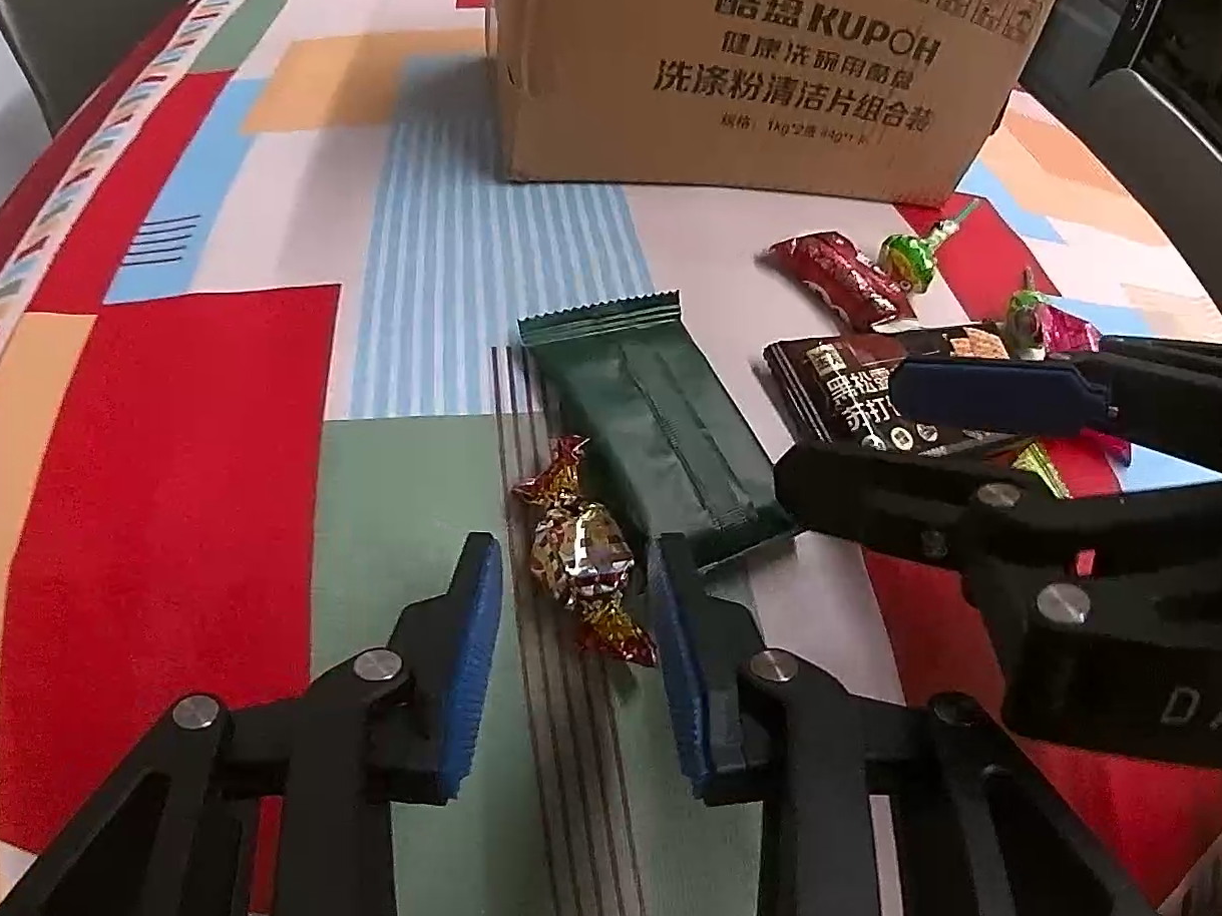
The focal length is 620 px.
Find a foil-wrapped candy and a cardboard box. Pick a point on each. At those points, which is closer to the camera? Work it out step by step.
Foil-wrapped candy: at (583, 561), depth ~ 13.3 cm
Cardboard box: at (712, 5), depth ~ 17.6 cm
Comparison: 13.3 < 17.6
Answer: foil-wrapped candy
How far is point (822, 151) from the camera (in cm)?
23.7
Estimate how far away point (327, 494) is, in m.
0.151
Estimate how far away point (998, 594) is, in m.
0.062
